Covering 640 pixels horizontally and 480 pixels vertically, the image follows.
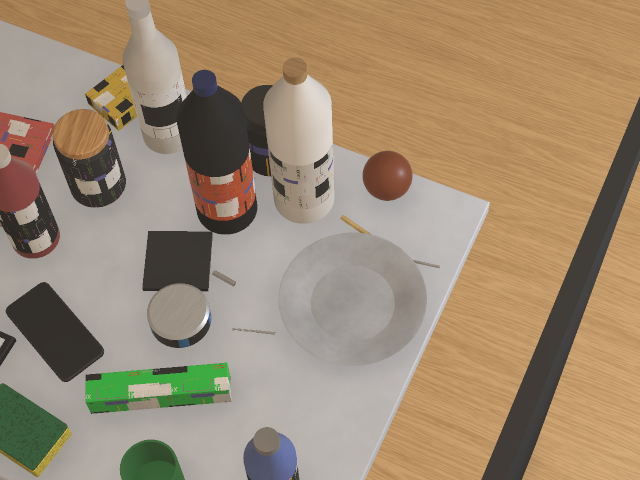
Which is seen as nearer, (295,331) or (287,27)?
(295,331)

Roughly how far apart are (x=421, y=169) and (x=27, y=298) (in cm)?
129.5

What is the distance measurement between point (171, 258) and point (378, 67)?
1.340m

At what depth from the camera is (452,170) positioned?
282.9cm

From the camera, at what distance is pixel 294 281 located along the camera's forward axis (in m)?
1.725

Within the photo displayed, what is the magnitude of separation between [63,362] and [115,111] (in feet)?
1.309

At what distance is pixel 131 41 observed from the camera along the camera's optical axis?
1666 millimetres

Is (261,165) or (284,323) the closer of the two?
(284,323)

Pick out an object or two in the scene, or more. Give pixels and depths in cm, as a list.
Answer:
- phone [55, 331]: 170.5 cm
- bottle [153, 79]: 169.0 cm

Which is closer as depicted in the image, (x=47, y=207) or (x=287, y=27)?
(x=47, y=207)

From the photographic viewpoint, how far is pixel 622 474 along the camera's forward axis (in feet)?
8.117

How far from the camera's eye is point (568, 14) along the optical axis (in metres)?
3.037

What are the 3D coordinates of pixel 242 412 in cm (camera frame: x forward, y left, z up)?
(165.0, 10.2, -22.8)

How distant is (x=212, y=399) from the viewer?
1644 millimetres

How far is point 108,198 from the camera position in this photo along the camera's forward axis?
1.791 meters

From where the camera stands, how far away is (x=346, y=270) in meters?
1.744

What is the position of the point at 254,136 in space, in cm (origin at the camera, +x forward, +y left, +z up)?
(173.6, 9.1, 14.4)

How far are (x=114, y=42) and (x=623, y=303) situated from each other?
4.440 feet
